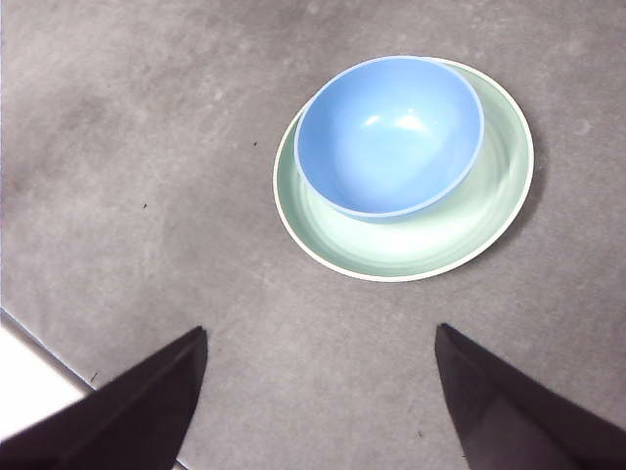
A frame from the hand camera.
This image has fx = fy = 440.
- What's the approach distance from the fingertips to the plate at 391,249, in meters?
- 0.209 meters
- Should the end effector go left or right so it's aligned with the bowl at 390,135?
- right
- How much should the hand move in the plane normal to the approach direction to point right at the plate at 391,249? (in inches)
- right by 2.1 inches, then down by 2.5 inches
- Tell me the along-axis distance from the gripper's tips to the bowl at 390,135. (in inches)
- 11.3 inches
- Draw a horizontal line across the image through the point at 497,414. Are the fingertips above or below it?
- above
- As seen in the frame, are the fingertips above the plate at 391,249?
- no
